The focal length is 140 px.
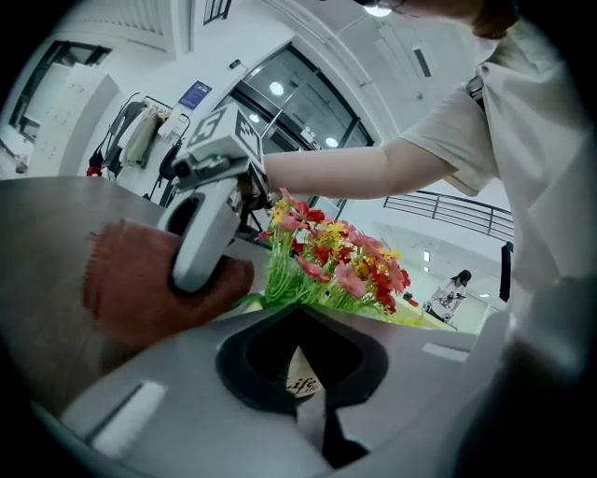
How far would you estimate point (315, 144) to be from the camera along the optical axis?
2.573m

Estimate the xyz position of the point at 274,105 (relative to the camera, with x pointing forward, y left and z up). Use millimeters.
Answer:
(1952, 412, 2302)

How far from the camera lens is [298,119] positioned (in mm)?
2347

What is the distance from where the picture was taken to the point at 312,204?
305.2cm

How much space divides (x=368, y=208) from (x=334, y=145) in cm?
194.7

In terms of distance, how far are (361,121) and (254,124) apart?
292.4 cm

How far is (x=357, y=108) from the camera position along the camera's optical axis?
2.695 m

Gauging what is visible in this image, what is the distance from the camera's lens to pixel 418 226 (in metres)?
3.026

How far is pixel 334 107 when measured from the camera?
2.644 metres

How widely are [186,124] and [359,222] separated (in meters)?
4.088

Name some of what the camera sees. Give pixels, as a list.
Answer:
- pot [300, 379]

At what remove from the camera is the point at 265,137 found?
2158 mm

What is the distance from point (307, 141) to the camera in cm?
246.9

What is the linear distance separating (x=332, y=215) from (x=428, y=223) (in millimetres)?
2547

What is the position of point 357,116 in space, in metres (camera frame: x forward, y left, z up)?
(2.917, -1.577, 3.154)
